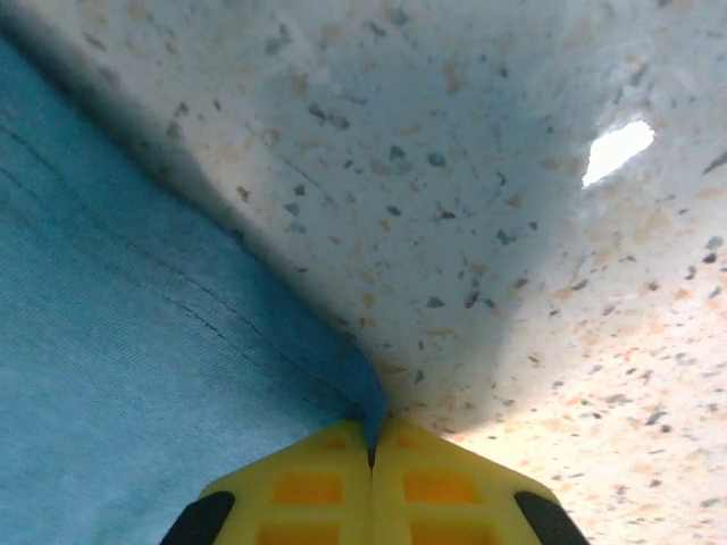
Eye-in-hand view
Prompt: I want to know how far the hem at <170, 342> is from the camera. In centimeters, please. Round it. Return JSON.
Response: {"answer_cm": 8}

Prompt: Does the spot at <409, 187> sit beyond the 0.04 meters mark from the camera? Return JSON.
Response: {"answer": true}

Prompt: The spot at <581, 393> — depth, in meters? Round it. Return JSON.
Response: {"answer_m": 0.08}

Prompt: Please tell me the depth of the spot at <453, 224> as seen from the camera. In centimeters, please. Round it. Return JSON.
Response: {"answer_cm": 6}

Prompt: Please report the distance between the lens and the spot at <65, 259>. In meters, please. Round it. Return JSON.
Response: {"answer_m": 0.07}

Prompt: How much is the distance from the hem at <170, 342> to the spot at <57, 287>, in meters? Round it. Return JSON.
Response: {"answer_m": 0.02}

